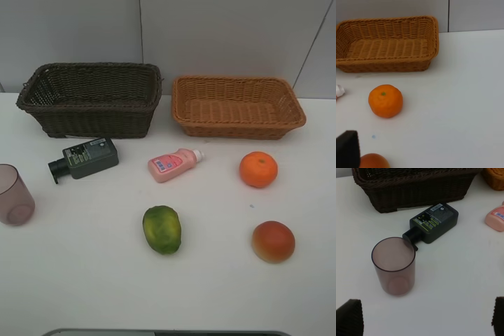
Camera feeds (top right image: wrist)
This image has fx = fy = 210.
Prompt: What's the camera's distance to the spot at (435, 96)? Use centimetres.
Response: 49.5 centimetres.

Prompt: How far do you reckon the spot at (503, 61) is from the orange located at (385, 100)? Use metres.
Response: 0.339 metres.

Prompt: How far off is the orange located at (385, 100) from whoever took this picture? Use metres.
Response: 0.422 metres.

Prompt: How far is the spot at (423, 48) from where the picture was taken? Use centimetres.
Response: 61.7 centimetres.

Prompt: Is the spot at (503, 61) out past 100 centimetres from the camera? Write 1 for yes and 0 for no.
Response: 0

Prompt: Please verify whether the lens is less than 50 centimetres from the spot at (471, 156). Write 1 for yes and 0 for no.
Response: 1

